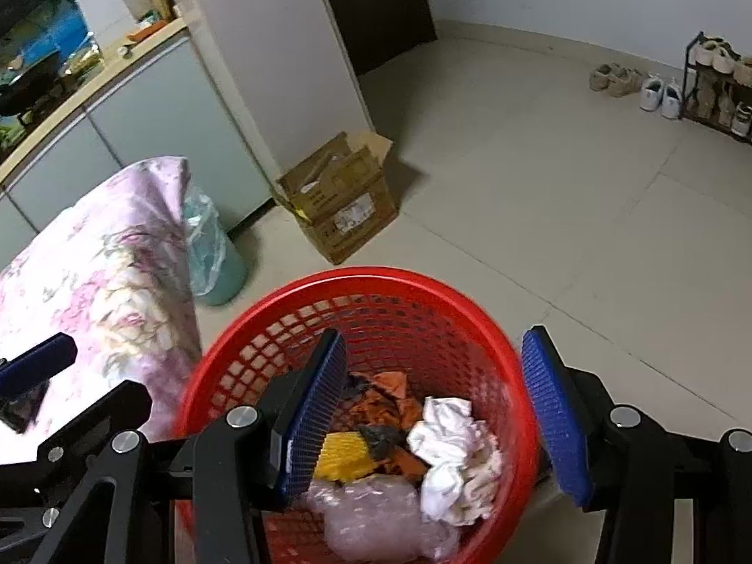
Q: Using the red basket at pixel 406,322 as the anchor, which vertical direction in the image is the cardboard box at pixel 338,197? Answer up or down.
A: up
Q: Moving the cardboard box at pixel 338,197 so it sits at the red basket at pixel 406,322: farther from the camera, or closer to the camera?
A: closer
Q: For grasp planning: is the width of the cardboard box at pixel 338,197 less than 8 inches? Write 1 for yes and 0 for no.
A: 0
